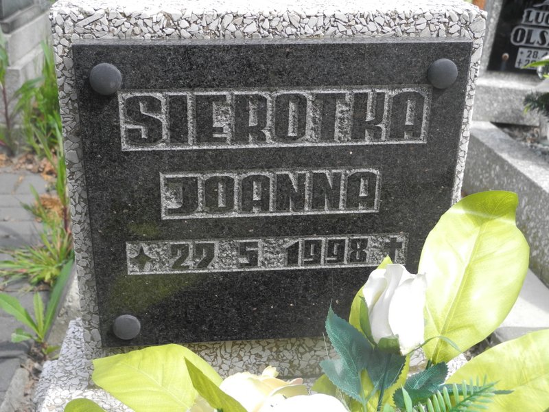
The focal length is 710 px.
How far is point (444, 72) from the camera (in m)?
0.726
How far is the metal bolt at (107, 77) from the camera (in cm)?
70.1
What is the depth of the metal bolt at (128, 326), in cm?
81.9
